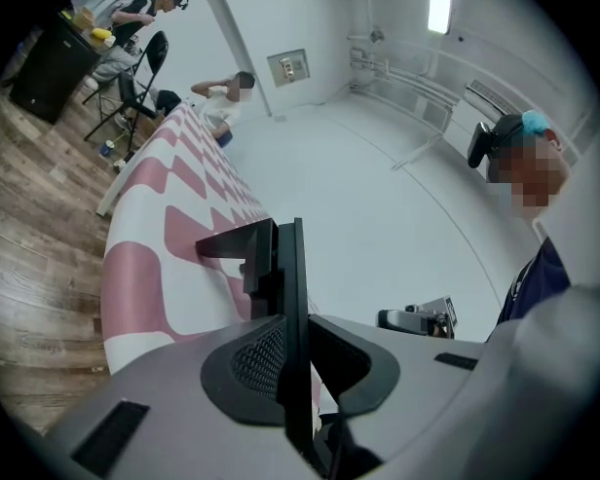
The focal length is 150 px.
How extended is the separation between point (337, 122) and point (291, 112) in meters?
0.84

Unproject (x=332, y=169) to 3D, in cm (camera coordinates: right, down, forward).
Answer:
(31.3, -67.2, 131.7)

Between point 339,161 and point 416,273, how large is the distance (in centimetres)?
119.9

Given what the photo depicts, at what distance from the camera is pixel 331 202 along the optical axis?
1.19m

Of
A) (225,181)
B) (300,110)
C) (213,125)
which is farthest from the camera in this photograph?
(300,110)

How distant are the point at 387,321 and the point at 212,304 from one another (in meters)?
0.21

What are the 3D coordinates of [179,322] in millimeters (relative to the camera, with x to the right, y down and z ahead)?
(-87, 60, 80)

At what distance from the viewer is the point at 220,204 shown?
28.7 cm

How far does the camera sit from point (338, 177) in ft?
4.17

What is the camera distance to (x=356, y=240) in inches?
40.88

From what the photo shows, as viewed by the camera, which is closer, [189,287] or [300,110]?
[189,287]

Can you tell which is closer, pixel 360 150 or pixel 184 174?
pixel 184 174

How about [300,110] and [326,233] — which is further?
[300,110]

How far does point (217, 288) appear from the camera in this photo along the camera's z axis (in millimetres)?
147

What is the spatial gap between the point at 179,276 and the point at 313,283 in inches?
37.31

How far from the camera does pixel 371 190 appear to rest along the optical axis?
1.16 meters

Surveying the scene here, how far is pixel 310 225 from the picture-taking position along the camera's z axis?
3.777ft

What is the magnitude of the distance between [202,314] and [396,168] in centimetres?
167.0

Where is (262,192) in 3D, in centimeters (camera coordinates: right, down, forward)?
(-36.5, -46.8, 137.4)

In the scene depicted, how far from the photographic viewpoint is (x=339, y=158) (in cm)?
135.9

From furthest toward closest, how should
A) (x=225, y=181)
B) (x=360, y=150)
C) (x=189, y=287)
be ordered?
(x=360, y=150) → (x=225, y=181) → (x=189, y=287)

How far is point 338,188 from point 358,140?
770 millimetres

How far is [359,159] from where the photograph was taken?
131.2 centimetres
